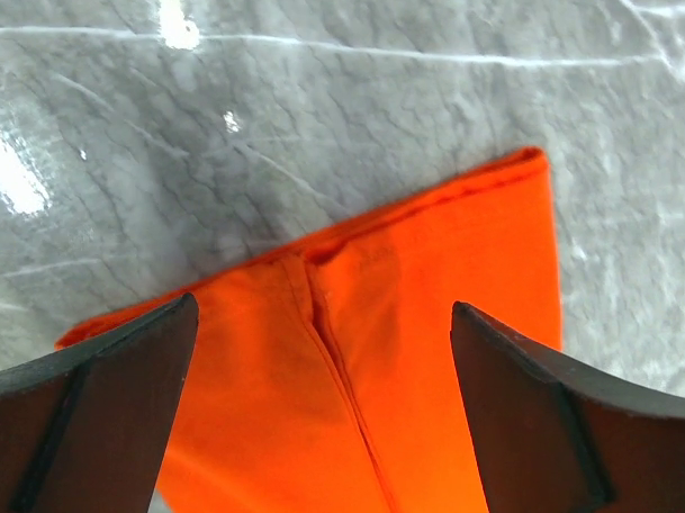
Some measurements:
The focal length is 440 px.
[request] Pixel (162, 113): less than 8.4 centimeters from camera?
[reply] no
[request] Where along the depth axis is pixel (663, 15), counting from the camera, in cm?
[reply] about 20.0 centimeters
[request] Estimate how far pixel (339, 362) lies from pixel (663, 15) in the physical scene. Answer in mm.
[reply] about 218 millimeters
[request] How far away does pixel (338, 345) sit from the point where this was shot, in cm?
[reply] about 20.0 centimeters
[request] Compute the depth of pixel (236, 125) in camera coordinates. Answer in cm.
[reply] about 15.9 centimeters
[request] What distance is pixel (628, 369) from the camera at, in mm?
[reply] about 286 millimeters
